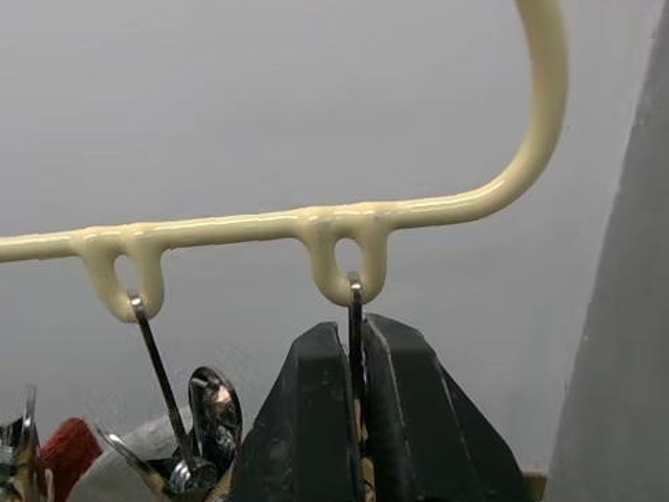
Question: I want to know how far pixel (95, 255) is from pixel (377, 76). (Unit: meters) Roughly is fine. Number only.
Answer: 0.49

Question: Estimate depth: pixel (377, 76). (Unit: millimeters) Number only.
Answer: 558

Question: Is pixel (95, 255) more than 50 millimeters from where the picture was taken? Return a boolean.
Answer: True

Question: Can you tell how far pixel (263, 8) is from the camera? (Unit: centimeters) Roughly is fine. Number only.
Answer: 53

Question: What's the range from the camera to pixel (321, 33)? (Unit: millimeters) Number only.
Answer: 539

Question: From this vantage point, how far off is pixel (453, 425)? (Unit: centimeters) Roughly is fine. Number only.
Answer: 7

